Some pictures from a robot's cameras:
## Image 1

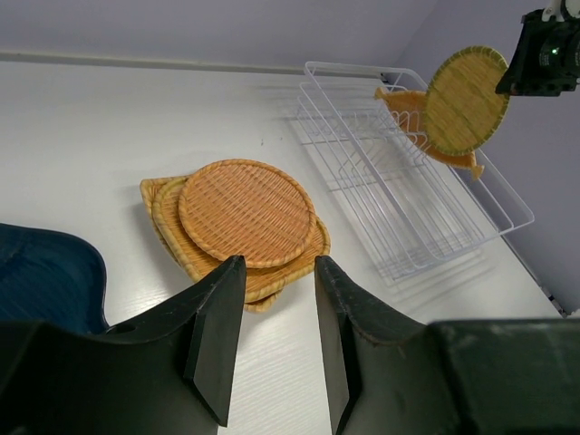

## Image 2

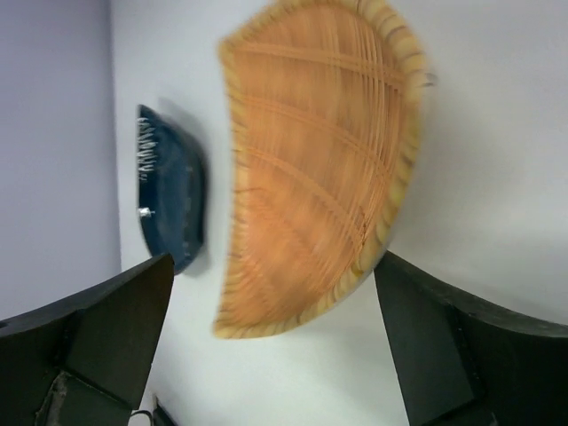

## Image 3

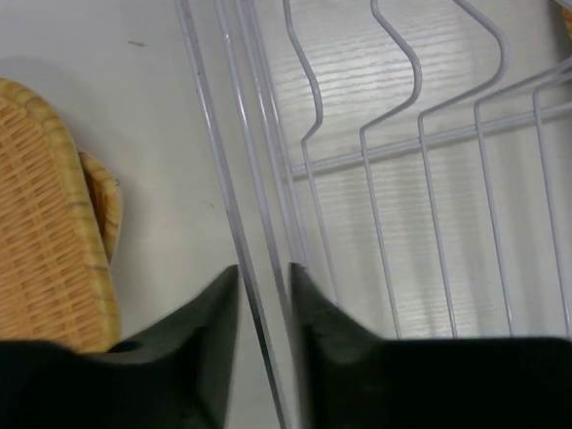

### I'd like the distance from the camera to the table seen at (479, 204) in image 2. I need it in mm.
Estimated at 170 mm.

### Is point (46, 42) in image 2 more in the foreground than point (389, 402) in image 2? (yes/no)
no

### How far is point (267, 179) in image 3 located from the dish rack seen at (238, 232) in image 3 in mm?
The distance is about 38 mm.

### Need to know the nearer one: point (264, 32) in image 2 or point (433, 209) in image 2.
That would be point (433, 209) in image 2.

